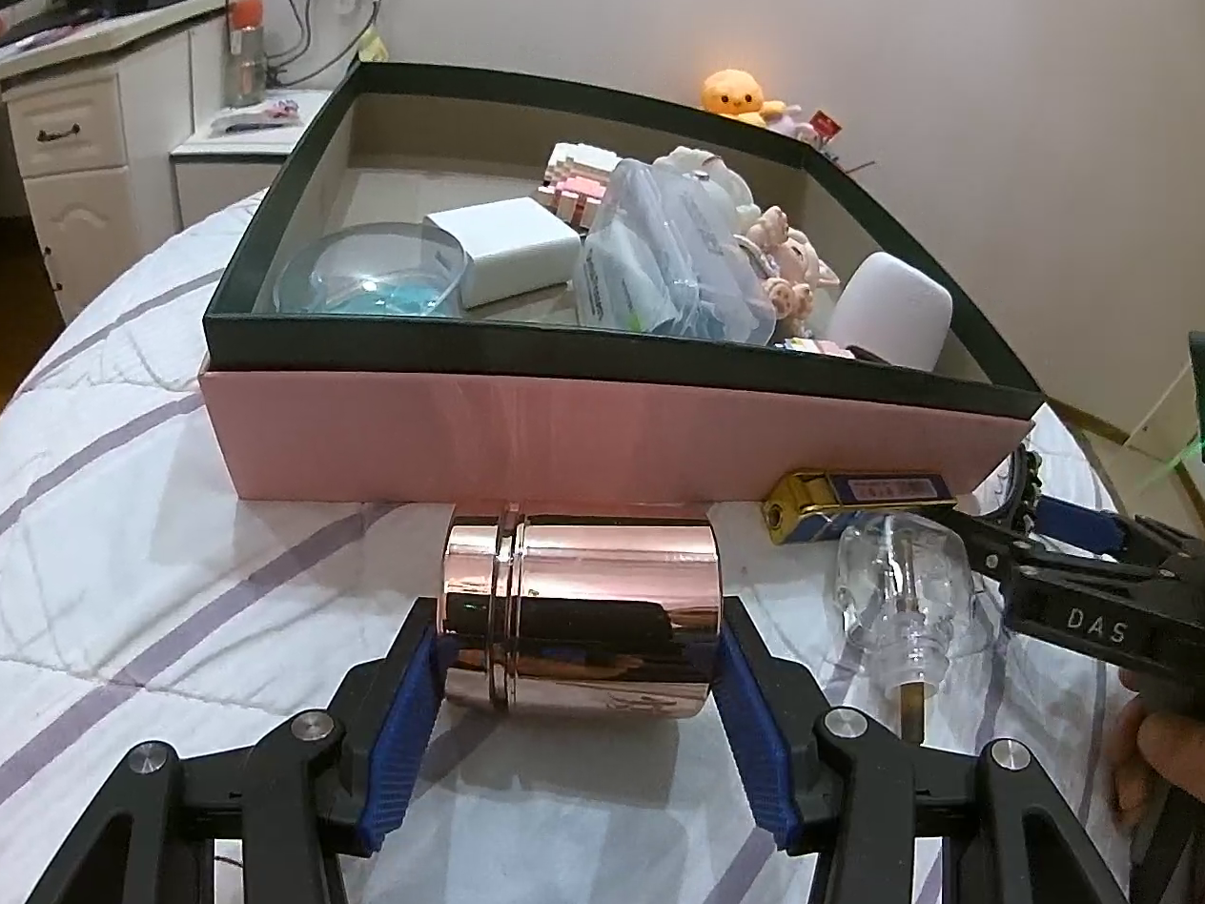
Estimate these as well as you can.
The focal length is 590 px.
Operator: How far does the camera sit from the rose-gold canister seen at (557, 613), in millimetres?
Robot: 104 millimetres.
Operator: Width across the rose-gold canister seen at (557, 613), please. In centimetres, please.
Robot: 5.2 centimetres.
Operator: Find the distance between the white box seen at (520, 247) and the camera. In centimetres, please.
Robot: 20.1 centimetres.
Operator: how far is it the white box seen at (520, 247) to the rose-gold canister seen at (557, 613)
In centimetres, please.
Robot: 14.3 centimetres.
